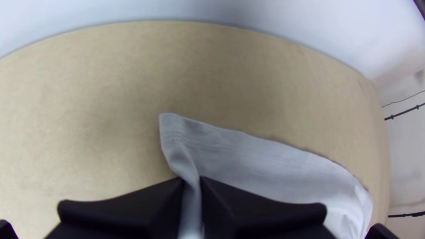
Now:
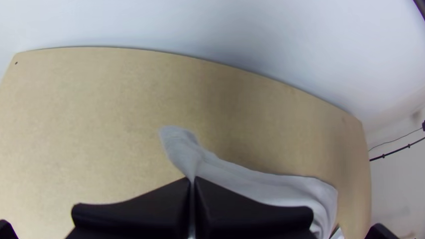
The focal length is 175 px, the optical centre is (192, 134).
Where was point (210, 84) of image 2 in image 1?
[141, 60]
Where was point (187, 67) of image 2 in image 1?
[96, 42]
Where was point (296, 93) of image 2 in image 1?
[306, 53]
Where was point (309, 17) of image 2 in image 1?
out of view
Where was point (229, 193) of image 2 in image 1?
on the gripper
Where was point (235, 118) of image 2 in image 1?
[202, 121]
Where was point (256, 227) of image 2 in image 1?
on the gripper
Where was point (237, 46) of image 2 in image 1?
out of view
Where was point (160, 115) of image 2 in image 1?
[50, 155]
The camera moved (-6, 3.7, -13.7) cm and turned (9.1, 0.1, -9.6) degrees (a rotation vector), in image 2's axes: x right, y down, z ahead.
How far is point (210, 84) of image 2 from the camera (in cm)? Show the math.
Match in image 1: (141, 60)
Lens distortion: too large to triangulate
Depth by eye ~ 26.7 cm
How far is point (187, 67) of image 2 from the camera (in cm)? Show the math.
Match in image 1: (96, 42)
Lens distortion: too large to triangulate
Depth by eye ~ 26.3 cm
